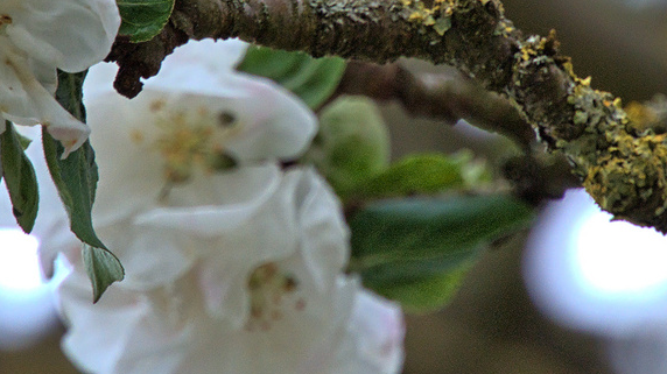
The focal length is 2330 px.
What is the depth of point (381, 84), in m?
0.486
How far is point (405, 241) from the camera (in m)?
0.475
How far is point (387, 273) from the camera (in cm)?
48.1
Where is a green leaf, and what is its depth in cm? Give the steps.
Position in the image: (81, 189)
Opposite edges: (60, 70), (100, 295)
Size in pixels = sqrt((100 - 60)**2 + (295 - 70)**2) = 229 px
Actual size ~ 3.6 cm
Distance = focal length * actual size / size in pixels = 2330 * 3.6 / 229 = 36.6 cm
